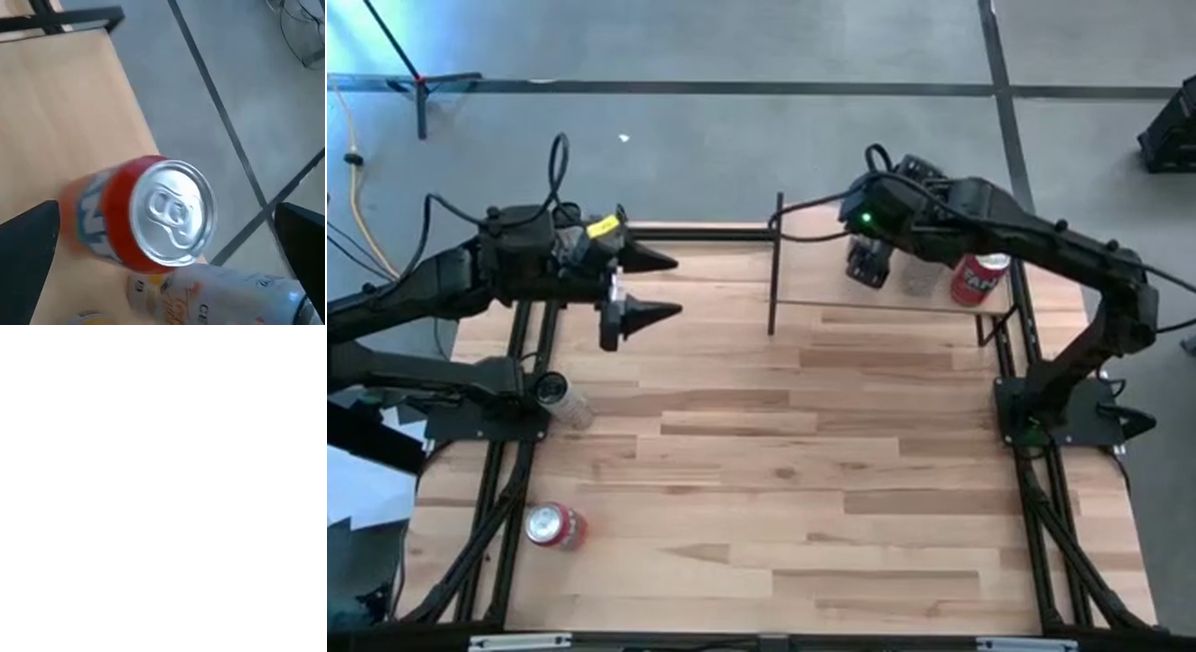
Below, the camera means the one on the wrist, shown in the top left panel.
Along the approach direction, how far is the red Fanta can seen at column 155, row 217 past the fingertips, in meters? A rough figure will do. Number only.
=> 0.03
